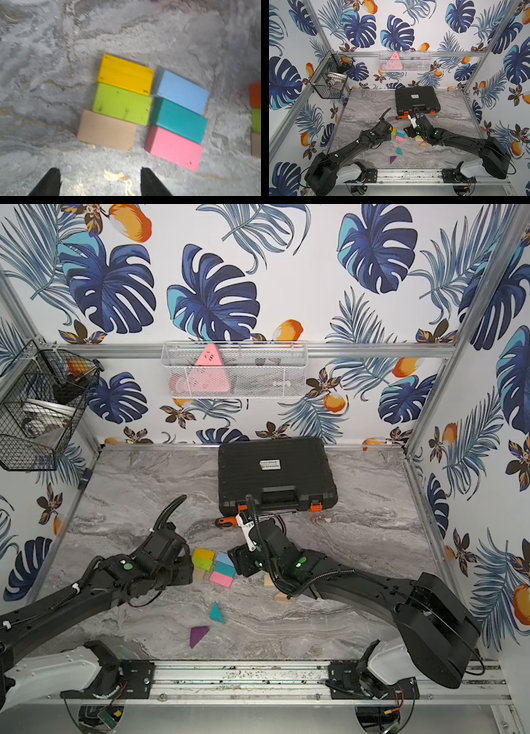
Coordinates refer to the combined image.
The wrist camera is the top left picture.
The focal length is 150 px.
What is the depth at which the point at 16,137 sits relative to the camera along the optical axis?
5.26 inches

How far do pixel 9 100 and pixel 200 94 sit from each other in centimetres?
21.2

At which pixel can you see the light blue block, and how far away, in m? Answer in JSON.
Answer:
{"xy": [182, 91], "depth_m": 0.184}

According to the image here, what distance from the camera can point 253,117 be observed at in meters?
0.23

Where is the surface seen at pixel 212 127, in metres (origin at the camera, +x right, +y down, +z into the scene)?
(0.100, 0.034, 0.215)

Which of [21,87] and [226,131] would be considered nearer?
[21,87]

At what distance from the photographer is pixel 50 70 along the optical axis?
0.481ft

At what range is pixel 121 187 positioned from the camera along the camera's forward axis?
0.17 meters

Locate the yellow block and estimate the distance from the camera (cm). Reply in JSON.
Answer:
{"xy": [125, 73], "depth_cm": 16.2}

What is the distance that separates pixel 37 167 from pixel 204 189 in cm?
20.0

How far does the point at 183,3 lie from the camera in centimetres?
20.6

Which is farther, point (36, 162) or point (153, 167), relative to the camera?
point (153, 167)

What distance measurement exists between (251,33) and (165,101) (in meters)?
0.17

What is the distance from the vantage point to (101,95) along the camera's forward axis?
151 millimetres

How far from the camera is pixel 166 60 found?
19.5cm

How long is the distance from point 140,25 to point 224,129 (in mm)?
165

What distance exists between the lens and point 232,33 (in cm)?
23.0

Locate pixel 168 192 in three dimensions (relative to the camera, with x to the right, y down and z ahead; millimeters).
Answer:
(17, 43, 78)

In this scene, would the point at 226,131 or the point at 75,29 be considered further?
the point at 226,131
